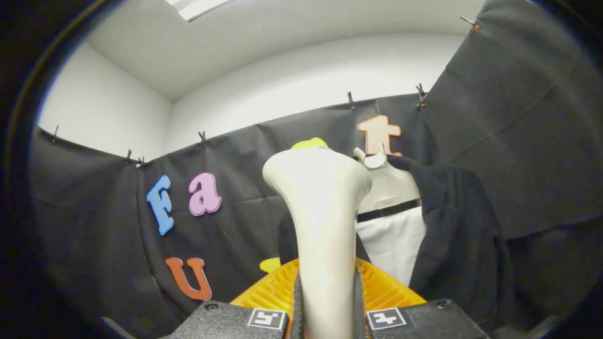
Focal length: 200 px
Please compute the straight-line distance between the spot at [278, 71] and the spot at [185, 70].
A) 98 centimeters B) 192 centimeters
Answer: A) 98 centimeters
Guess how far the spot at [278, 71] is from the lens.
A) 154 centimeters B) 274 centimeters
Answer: A) 154 centimeters
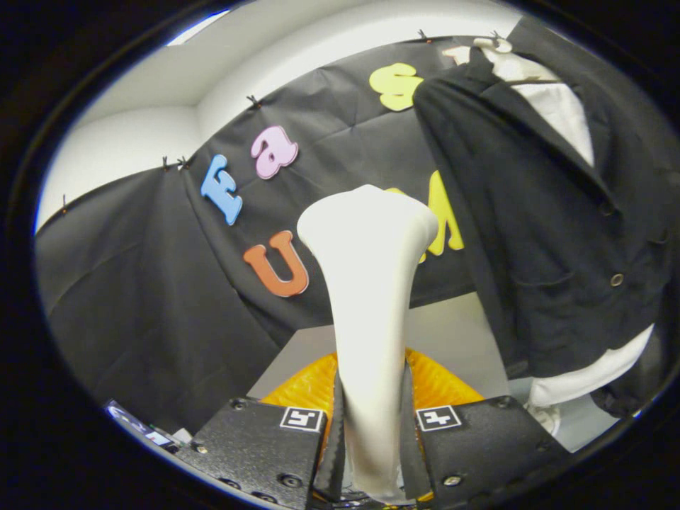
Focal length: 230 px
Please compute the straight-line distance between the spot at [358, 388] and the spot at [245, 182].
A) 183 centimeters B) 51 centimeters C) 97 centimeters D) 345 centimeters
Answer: C) 97 centimeters
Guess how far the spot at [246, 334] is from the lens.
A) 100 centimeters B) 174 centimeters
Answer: A) 100 centimeters
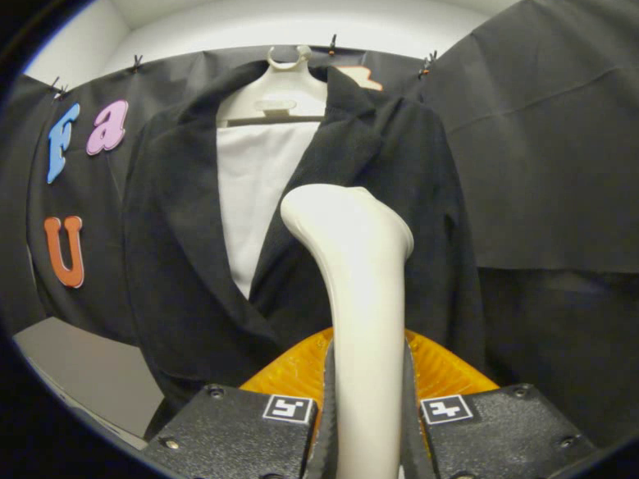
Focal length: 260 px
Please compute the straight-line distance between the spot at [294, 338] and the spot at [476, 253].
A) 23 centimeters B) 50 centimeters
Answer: B) 50 centimeters
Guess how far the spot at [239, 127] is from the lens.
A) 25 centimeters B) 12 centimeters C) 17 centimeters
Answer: A) 25 centimeters
